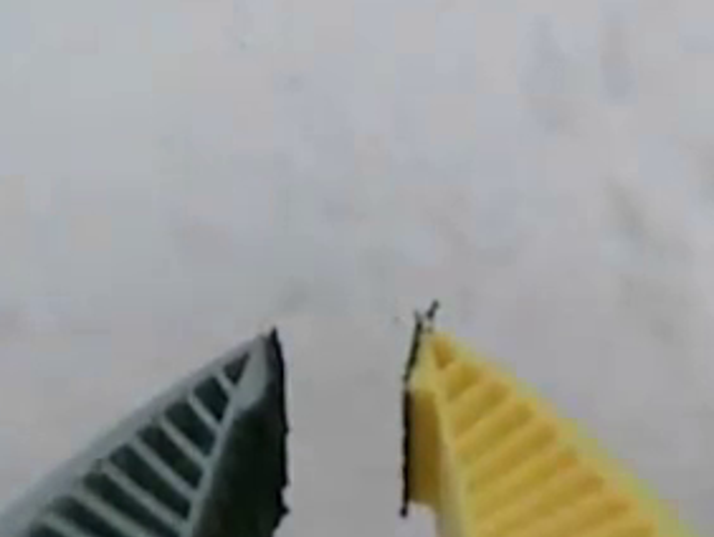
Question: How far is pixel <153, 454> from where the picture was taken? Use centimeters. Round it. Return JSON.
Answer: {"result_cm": 11}

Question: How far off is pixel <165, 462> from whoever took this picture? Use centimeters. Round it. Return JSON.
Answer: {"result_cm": 11}

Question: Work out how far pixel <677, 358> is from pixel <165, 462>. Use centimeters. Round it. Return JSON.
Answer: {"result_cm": 11}

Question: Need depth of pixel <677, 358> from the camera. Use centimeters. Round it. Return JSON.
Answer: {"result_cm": 19}

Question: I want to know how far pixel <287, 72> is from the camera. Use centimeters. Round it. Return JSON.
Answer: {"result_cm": 24}

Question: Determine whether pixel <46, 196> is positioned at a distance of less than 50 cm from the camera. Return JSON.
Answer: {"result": true}

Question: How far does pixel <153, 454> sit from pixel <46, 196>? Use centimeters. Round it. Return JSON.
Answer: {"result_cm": 14}

